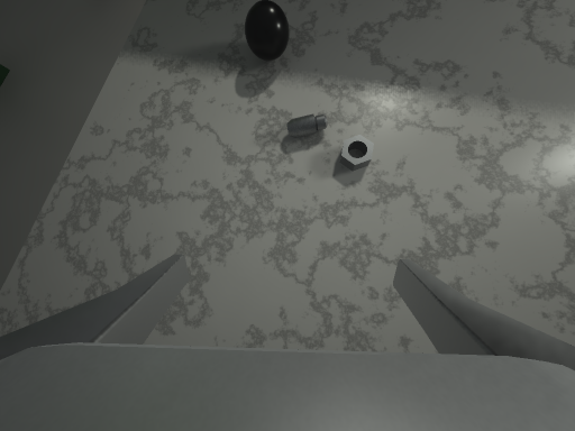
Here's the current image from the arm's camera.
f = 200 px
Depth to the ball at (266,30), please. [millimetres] About 230 mm.
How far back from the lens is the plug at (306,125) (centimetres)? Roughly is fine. About 23 cm.
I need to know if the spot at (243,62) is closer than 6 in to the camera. No.
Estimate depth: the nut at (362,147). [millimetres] About 226 mm.
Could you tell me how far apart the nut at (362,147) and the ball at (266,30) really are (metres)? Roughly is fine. About 0.18 m.
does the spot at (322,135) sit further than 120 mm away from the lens Yes.
